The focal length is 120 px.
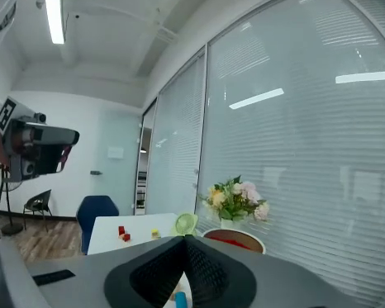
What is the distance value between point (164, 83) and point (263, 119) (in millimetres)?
1561

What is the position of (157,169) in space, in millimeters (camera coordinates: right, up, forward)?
(-401, -174, 1378)

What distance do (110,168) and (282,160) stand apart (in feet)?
8.25

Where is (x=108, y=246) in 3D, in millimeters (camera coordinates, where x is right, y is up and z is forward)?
(-363, -387, 377)

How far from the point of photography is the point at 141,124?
247.9 centimetres

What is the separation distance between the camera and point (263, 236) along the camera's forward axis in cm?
41.5

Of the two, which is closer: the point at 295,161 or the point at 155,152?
the point at 295,161

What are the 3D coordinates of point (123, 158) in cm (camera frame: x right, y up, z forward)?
(-134.0, -5.1, 223.3)

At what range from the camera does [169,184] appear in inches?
42.82

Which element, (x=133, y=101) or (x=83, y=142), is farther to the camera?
(x=133, y=101)

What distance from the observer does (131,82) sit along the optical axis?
2434mm

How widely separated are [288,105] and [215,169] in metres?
0.47

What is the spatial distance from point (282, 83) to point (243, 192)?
50.8cm

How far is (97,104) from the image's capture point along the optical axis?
2019mm

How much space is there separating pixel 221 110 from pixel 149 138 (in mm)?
2098

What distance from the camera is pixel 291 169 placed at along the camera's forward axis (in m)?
0.40

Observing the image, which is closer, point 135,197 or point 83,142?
point 83,142

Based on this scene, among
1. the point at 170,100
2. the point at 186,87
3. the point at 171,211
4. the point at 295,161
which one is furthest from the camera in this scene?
the point at 170,100

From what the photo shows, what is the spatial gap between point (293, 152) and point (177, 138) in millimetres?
886

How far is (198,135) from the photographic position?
0.87m

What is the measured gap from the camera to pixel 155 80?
2101mm

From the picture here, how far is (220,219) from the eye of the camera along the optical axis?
403mm

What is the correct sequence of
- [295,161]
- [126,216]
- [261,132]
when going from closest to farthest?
[295,161]
[261,132]
[126,216]
